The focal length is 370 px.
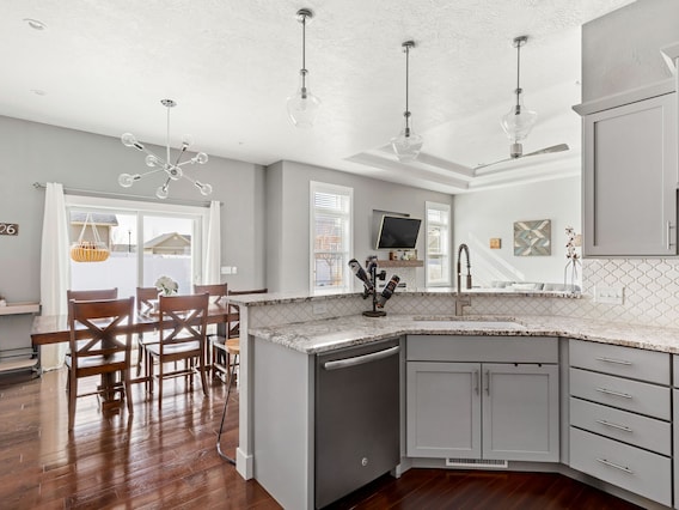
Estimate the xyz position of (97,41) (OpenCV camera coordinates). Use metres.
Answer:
(-1.76, -1.56, 2.78)

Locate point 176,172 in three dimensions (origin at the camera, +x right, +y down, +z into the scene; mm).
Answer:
(-1653, -833, 3843)

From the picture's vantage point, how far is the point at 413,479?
2.22m

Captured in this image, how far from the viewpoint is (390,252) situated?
24.4ft

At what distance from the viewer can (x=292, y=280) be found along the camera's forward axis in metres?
6.05

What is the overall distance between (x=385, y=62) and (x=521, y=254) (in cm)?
563

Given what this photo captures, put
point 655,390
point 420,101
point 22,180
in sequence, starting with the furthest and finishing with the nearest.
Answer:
1. point 22,180
2. point 420,101
3. point 655,390

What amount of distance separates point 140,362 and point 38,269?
1690 millimetres

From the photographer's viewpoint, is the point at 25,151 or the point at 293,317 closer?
the point at 293,317

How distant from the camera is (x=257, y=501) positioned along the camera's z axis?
2.04m

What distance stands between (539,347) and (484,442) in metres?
0.66

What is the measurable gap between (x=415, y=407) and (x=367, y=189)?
5272 mm

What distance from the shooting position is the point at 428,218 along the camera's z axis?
26.9 ft

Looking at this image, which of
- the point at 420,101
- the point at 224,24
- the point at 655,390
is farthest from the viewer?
the point at 420,101

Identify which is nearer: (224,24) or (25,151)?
(224,24)

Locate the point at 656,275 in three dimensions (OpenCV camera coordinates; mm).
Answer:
(1985, 131, 2241)

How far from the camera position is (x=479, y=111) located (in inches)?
162

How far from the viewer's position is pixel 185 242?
5.65m

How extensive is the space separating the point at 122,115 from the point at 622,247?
4.79 meters

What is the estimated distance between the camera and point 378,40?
107 inches

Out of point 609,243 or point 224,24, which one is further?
point 224,24

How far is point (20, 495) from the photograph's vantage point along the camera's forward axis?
6.97 ft

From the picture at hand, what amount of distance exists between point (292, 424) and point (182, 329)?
2112 mm
